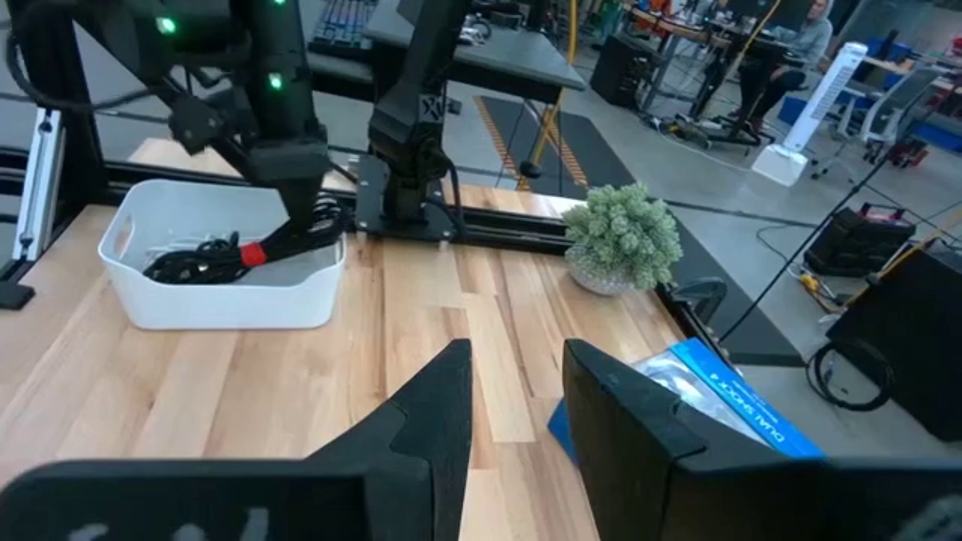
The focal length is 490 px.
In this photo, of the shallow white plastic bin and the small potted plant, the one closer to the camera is the shallow white plastic bin.
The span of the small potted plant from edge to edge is 128 mm.
